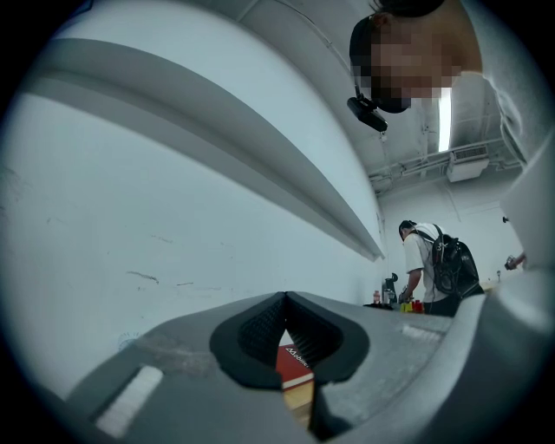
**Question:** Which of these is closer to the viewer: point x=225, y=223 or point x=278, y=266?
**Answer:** Should be point x=225, y=223.

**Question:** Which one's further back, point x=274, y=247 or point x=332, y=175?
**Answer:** Point x=332, y=175 lies farther out.

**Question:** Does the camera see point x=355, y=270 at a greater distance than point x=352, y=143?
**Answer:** No

